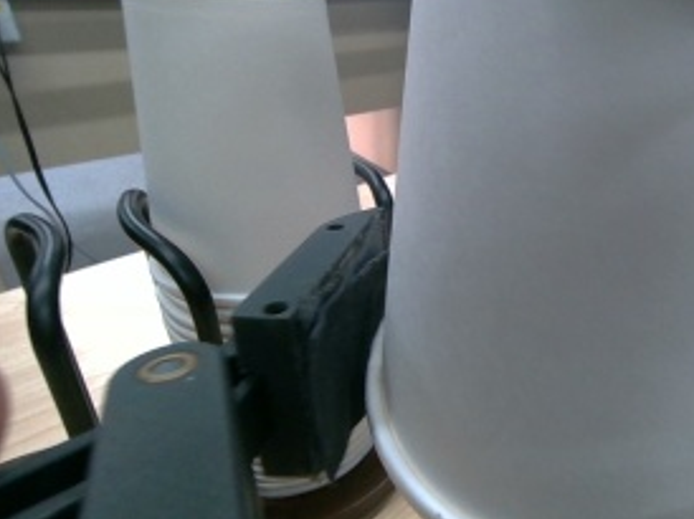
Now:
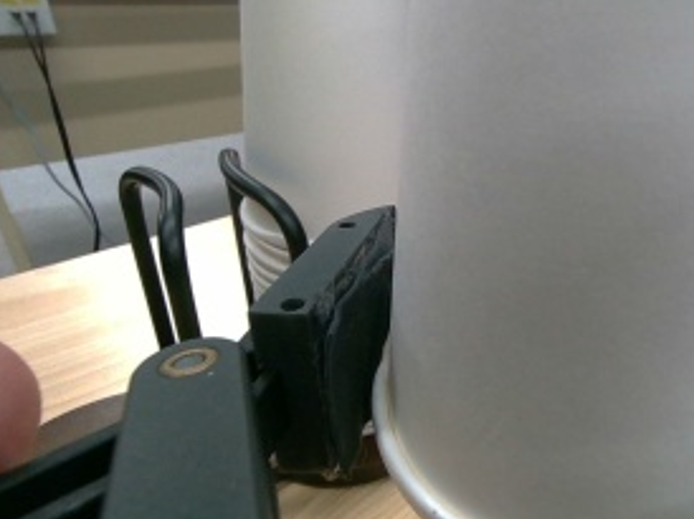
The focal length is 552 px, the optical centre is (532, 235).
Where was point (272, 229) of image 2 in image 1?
[173, 283]
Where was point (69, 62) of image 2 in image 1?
[33, 69]
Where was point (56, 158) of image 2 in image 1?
[24, 169]
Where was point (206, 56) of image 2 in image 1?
hidden
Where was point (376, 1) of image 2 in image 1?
[281, 28]
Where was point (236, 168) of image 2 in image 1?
[135, 214]
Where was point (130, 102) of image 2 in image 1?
[100, 110]
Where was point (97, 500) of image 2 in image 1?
on the gripper
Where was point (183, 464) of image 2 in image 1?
on the gripper
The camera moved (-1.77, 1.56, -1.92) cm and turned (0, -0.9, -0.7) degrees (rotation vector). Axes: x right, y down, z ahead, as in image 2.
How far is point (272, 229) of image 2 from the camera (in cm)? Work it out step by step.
Same point in image 1: (173, 283)
Lens distortion: small
Corrected for the turn = (173, 283) rotated by (0, 0.9, 0.7) degrees = (185, 278)
Parallax in x = 185 - 272 = -87 px
Pixels from centre = 185 - 532 = -347 px
Depth = (focal length * move right - pixels from centre * move ahead) / parallax = (552 * (-1.77) - (-347) * (-1.92)) / (-87) = (-977.04 - 666.24) / (-87) = -1643.28 / (-87) = 18.9 cm
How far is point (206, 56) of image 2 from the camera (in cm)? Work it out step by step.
Same point in image 1: hidden, so can't triangulate
Depth by eye ~ 129.0 cm
